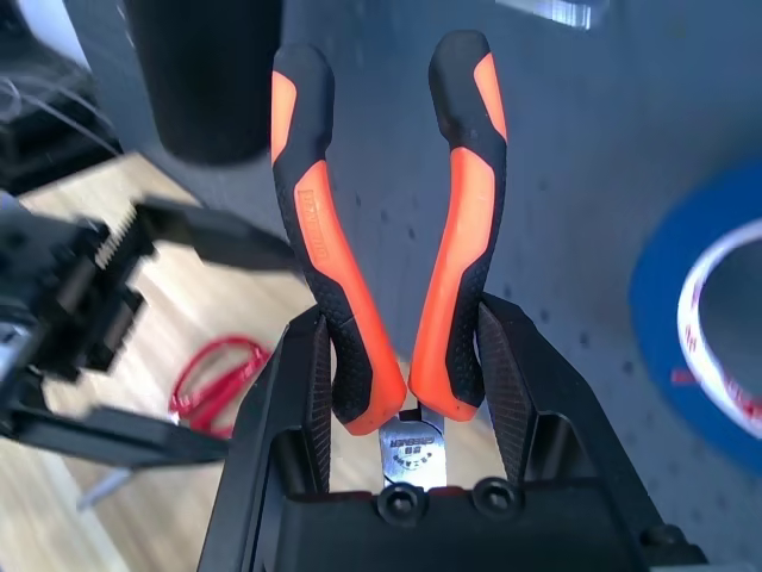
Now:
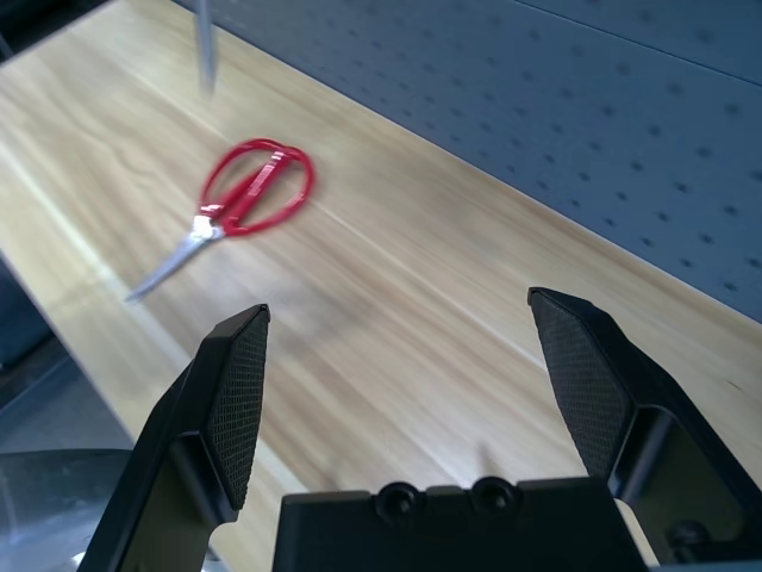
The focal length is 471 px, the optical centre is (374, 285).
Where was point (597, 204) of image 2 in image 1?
hidden
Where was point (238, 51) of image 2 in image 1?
hidden
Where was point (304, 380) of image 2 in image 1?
out of view
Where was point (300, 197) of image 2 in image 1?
hidden
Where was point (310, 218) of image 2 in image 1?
hidden
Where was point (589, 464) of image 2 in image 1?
on the gripper
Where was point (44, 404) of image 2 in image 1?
out of view
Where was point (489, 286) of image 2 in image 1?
hidden
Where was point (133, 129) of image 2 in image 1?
hidden
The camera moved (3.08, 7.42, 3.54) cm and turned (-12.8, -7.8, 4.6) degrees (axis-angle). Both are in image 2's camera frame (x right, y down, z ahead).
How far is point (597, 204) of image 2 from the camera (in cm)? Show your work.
Match in image 1: hidden, so can't triangulate
Estimated depth ≈ 28.2 cm
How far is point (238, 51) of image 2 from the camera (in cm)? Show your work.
Match in image 1: hidden, so can't triangulate
Estimated depth ≈ 44.4 cm
